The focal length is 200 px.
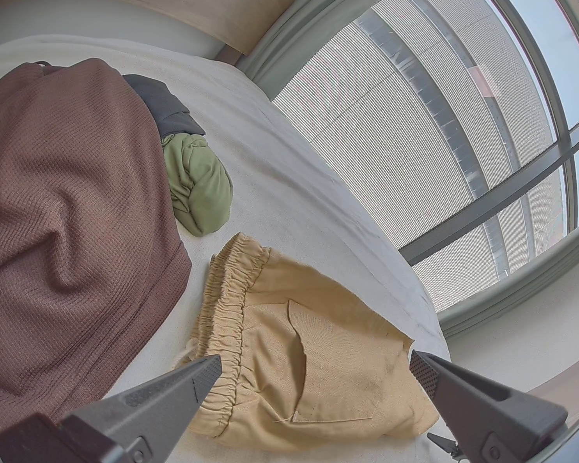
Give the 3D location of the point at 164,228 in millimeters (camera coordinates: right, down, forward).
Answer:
(-116, -5, 173)

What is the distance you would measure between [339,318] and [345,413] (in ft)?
0.39

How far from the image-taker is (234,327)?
5.33 inches

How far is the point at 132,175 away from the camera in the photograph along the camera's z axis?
14.8cm

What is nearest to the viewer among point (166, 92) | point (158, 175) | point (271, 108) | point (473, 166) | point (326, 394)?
point (326, 394)

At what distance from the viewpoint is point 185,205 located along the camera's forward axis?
20.6cm

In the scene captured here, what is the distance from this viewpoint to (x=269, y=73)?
0.89 m

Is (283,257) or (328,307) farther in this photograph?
(328,307)

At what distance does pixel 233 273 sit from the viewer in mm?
152

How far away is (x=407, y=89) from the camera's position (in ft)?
2.89

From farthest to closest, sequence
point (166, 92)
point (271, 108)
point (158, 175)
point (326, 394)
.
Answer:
point (271, 108)
point (166, 92)
point (158, 175)
point (326, 394)

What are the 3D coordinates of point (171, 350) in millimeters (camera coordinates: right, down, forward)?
(-96, 90, 131)

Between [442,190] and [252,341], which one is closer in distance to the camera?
[252,341]

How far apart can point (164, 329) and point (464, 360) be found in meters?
2.27

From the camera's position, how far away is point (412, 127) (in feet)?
3.20

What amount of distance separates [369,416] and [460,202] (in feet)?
4.96

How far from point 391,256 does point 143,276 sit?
1.01m

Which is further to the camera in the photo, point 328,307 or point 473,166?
point 473,166

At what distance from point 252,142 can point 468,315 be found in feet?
6.63

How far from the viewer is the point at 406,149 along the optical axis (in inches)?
41.13

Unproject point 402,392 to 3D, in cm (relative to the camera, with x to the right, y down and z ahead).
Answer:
(16.0, 23.1, 20.8)

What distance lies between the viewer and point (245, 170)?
1.187 feet

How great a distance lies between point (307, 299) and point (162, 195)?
183 millimetres
